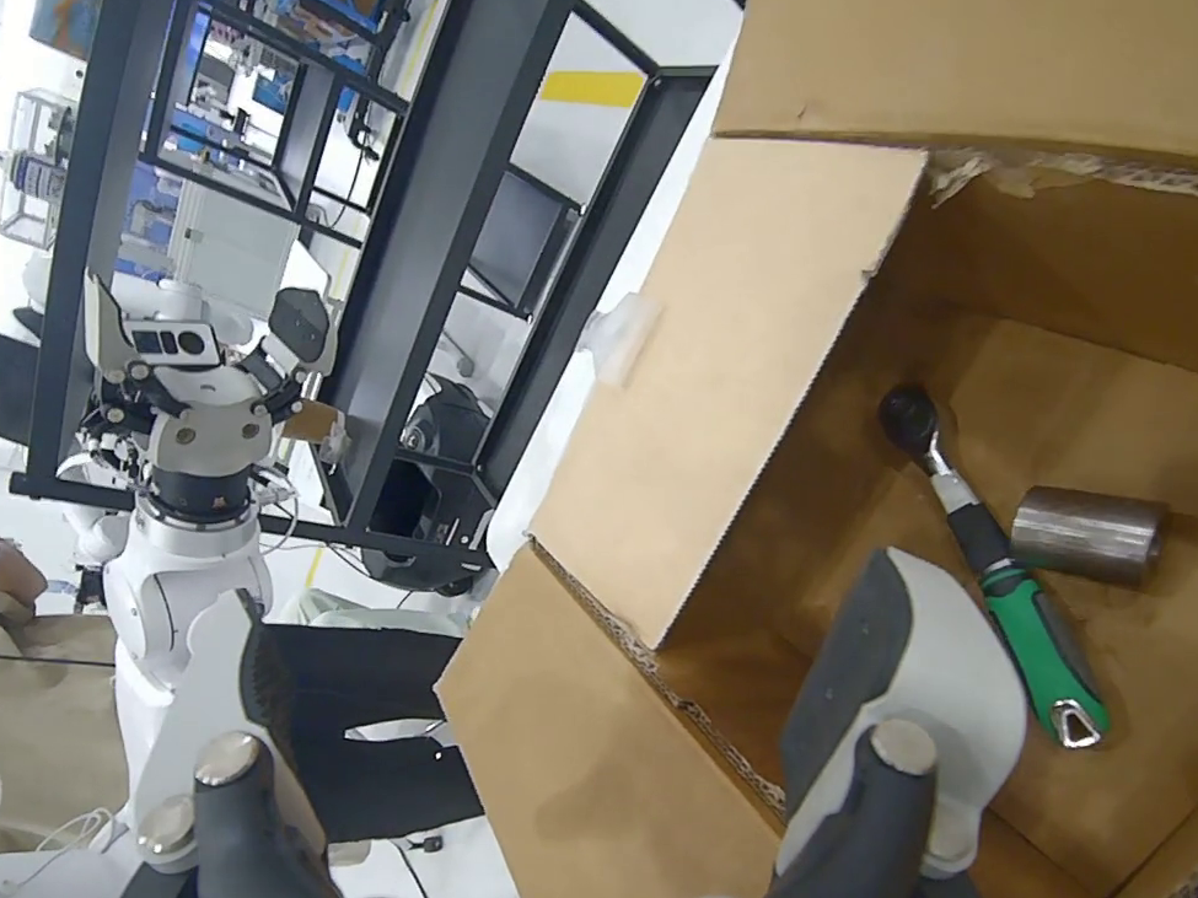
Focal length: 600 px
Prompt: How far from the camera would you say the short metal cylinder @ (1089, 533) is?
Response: ~243 mm

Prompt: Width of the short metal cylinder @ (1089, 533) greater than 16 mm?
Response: yep

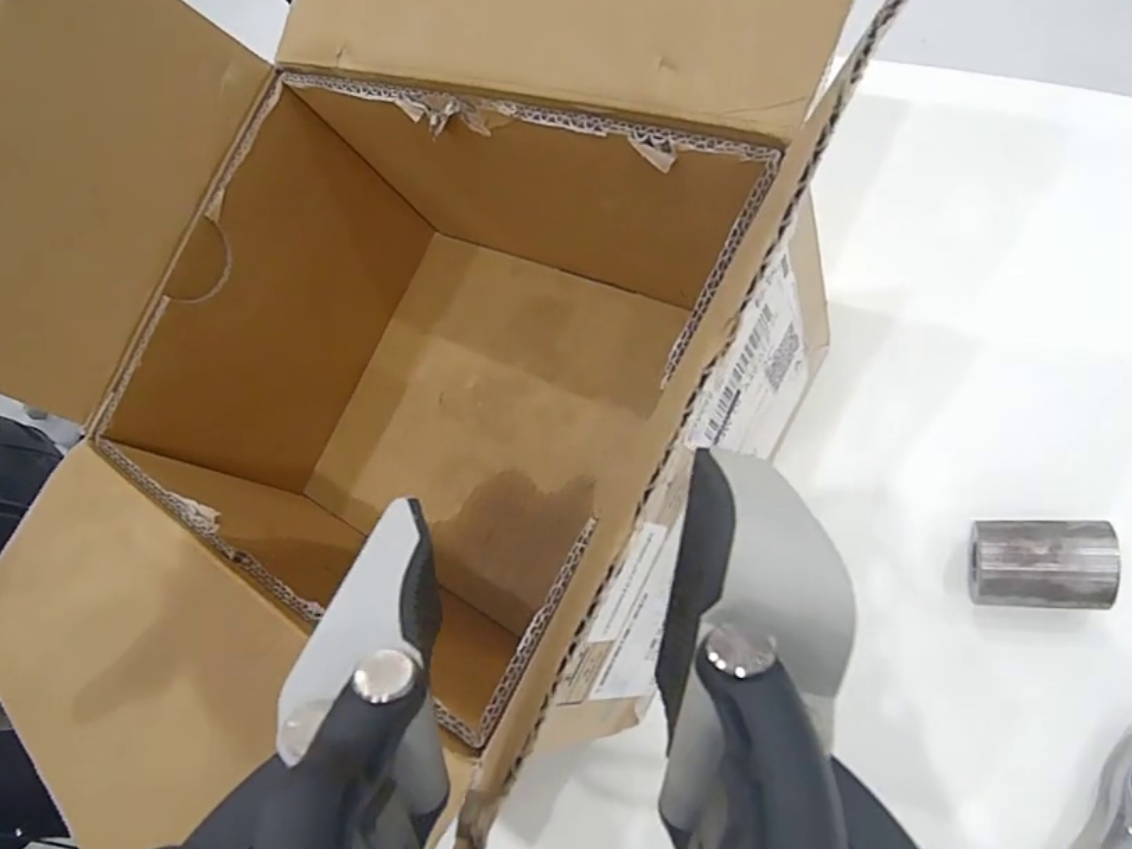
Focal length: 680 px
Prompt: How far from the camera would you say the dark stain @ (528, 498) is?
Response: ~410 mm

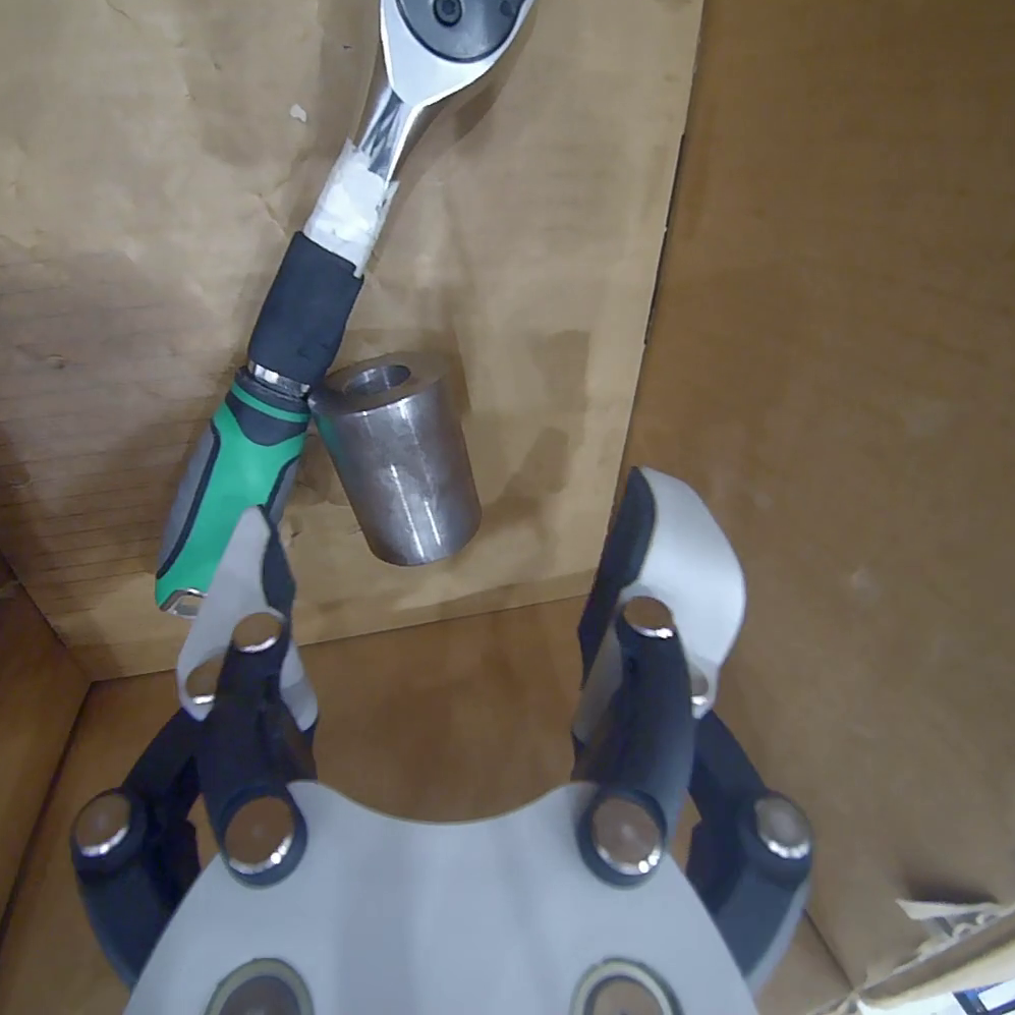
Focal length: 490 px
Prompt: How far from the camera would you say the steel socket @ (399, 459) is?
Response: ~129 mm

